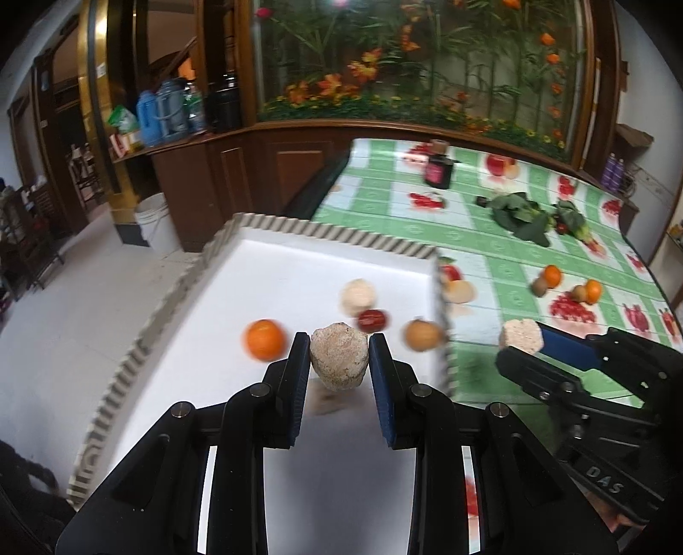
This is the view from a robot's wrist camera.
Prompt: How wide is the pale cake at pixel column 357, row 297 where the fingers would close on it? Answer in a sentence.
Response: The pale cake at pixel column 357, row 297 has a width of 3.3 cm.

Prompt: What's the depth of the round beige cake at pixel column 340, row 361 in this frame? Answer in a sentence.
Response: The range from the camera to the round beige cake at pixel column 340, row 361 is 10.9 cm.

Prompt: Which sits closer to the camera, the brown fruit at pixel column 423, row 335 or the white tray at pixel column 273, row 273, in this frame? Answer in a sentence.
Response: Looking at the brown fruit at pixel column 423, row 335 and the white tray at pixel column 273, row 273, the camera sits closer to the brown fruit.

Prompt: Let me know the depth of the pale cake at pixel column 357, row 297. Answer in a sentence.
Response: The depth of the pale cake at pixel column 357, row 297 is 22.2 cm.

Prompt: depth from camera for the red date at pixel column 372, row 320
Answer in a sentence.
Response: Looking through the camera, the red date at pixel column 372, row 320 is about 21.0 cm away.

